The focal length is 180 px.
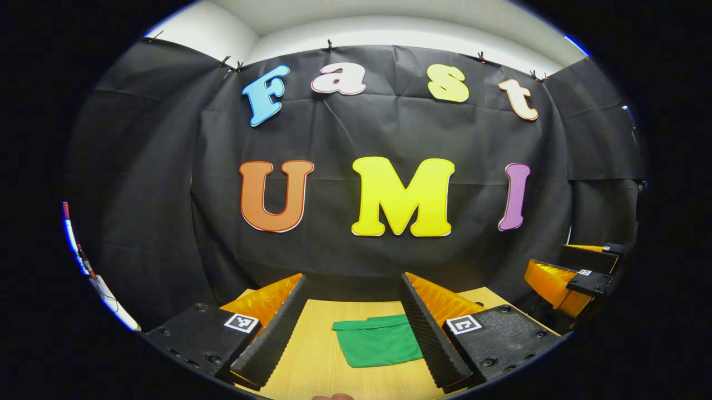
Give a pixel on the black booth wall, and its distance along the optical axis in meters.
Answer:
[356,245], 0.535 meters

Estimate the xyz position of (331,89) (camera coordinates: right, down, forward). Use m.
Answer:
(-0.083, -0.455, 0.505)

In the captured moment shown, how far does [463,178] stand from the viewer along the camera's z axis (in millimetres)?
507

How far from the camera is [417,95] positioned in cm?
48.7

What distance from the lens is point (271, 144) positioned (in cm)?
53.2

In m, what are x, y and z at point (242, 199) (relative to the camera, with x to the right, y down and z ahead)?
(-0.391, -0.014, 0.531)

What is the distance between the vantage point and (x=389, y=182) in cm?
51.5

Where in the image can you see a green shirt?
(378, 348)

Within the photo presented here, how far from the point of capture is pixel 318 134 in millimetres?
528

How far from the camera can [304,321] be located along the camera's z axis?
0.459m

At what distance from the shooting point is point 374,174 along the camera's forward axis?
51.4 cm

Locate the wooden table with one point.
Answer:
(322, 366)

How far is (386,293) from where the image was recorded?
0.562 m

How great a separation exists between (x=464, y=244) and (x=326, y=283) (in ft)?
1.684

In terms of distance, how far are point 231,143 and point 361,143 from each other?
484 millimetres

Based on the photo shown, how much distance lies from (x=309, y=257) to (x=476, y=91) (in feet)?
3.184

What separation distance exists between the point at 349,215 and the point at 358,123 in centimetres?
33.0
